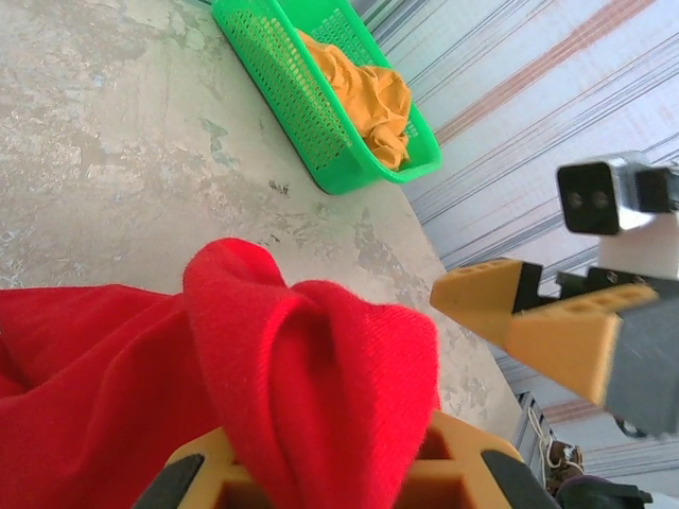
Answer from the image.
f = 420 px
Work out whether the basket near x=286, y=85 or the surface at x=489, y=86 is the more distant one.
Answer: The surface at x=489, y=86
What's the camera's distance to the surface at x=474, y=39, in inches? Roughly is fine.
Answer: 27 in
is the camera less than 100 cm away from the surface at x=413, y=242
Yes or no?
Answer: Yes
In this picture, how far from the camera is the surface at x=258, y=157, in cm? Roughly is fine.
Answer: 47 cm
